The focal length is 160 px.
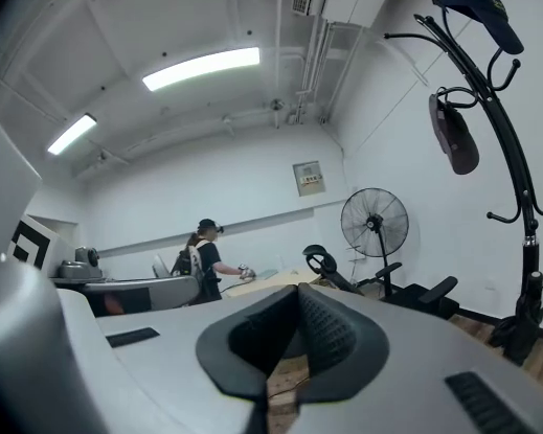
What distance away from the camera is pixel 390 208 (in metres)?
1.467

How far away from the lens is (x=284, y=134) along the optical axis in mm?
2735

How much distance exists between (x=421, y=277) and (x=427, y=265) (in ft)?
0.644

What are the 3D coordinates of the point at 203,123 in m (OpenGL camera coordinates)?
(-1.206, 1.556, -2.423)

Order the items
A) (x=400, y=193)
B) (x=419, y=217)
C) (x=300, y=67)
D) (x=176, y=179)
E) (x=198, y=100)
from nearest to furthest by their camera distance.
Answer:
(x=419, y=217) < (x=400, y=193) < (x=300, y=67) < (x=198, y=100) < (x=176, y=179)

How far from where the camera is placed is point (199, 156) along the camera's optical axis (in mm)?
2697

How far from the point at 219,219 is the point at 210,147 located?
4.312 ft

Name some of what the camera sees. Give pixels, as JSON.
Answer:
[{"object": "black metal coat stand", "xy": [529, 272]}, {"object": "dark cap", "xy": [480, 1]}]

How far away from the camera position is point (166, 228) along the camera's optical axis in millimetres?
2539

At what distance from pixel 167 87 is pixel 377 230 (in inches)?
134.23

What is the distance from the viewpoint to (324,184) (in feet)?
8.469

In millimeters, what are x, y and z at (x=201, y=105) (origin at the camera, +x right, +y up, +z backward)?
(-1203, 1787, -2205)

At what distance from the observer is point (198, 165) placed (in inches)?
105.17

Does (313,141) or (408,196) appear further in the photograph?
(313,141)

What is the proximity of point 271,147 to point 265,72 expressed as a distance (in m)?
1.229

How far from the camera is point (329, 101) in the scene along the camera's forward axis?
7.570ft

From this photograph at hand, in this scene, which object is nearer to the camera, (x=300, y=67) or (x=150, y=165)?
(x=300, y=67)

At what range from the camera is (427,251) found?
3.786 ft
